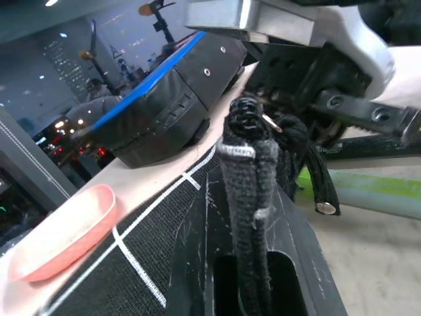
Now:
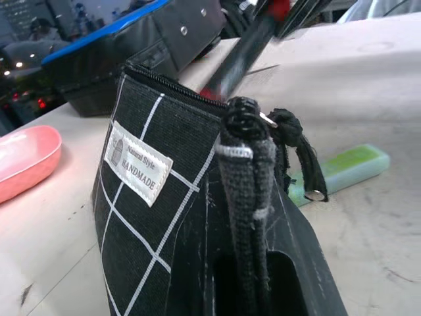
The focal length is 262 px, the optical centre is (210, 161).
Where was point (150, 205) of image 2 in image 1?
hidden
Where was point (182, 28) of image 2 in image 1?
[205, 70]
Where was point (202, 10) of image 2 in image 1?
[222, 48]
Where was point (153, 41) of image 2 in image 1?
[180, 91]
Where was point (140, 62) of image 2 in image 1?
[172, 113]
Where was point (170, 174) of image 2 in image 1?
hidden
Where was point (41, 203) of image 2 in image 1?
hidden
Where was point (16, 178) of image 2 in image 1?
[83, 238]
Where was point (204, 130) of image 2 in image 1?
hidden
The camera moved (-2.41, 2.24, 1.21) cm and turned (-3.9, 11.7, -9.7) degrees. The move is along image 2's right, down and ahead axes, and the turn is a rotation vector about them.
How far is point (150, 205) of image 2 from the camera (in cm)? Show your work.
Same point in image 1: hidden, so can't triangulate
Depth by eye ≈ 13.4 cm
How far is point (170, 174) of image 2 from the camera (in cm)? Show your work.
Same point in image 1: hidden, so can't triangulate
Depth by eye ≈ 12.4 cm
